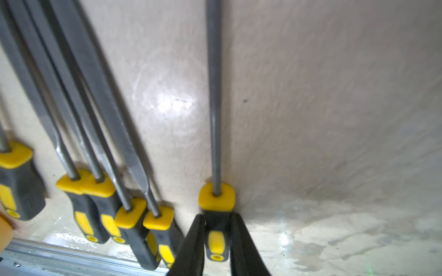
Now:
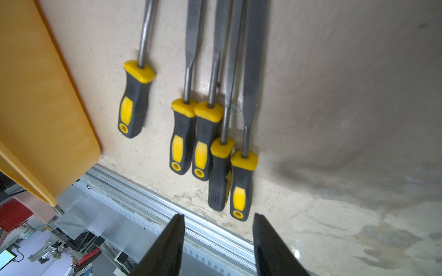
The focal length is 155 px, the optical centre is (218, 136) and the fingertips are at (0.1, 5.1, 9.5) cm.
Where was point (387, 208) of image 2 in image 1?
[292, 230]
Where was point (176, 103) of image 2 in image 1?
[61, 183]
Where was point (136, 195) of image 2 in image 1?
[77, 259]
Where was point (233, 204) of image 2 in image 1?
[164, 259]
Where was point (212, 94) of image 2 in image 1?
[96, 169]
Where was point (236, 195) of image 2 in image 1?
[162, 251]
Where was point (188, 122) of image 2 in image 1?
[83, 197]
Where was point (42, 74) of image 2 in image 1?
out of view
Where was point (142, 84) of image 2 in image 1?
[13, 168]
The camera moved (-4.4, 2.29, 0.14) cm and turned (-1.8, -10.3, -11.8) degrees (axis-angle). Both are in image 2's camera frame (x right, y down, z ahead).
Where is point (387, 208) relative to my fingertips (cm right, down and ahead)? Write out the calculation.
Same point in image 1: (292, 230)
Lens distortion: small
With the camera's turn undone = (292, 230) rotated by (1.8, 10.3, 11.8) degrees = (304, 249)
Shift in x = 304 − 387 = -83 px
Pixels from centre = 304 − 218 = 86 px
Depth = (focal length × move right − pixels from centre × move ahead) ÷ shift = (155 × (-4.4) − 86 × 0.14) ÷ (-83) = (-682 − 12.04) ÷ (-83) = -694.04 ÷ (-83) = 8.4 cm
Right of the camera ≈ 9.1 cm
Down from the camera ≈ 3.6 cm
From the fingertips = (right, down, depth) − fingertips = (9.1, 3.6, 8.4) − (0.1, 5.1, 9.5) = (9.0, -1.5, -1.1) cm
Between the fingers? no
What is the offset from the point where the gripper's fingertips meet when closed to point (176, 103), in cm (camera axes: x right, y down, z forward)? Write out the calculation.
Same point in image 1: (61, 183)
Lens distortion: small
With the camera's turn undone = (61, 183) rotated by (1.8, 10.3, 11.8) degrees = (105, 146)
Shift in x = 105 − 176 = -71 px
Pixels from centre = 105 − 218 = -113 px
Depth = (focal length × move right − pixels from centre × move ahead) ÷ shift = (155 × (-4.4) − (-113) × 0.14) ÷ (-71) = (-682 − (-15.82)) ÷ (-71) = -666.18 ÷ (-71) = 9.4 cm
Right of the camera = (x − centre x) × depth ÷ focal length = (176 − 218) × 9.4 ÷ 155 = -2.5 cm
Down from the camera = (y − centre y) × depth ÷ focal length = (103 − 136) × 9.4 ÷ 155 = -2.0 cm
From the fingertips = (right, down, depth) − fingertips = (-2.5, -2.0, 9.4) − (0.1, 5.1, 9.5) = (-2.6, -7.1, -0.1) cm
Between the fingers? no
